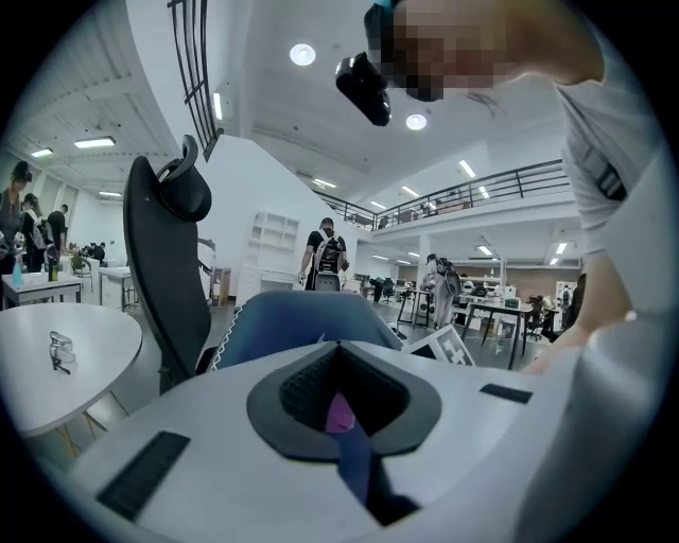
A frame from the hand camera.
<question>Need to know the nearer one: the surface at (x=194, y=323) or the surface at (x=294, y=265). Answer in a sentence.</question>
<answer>The surface at (x=194, y=323) sits closer.</answer>
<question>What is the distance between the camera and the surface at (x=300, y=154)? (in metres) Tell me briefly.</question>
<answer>Around 5.75 m.</answer>
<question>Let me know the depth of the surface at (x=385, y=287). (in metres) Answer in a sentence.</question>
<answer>It's about 7.21 m away.</answer>
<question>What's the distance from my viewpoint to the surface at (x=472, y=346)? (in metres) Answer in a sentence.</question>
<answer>I'd say 1.73 m.</answer>
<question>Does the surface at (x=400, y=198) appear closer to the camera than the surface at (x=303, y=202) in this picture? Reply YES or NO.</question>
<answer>NO.</answer>
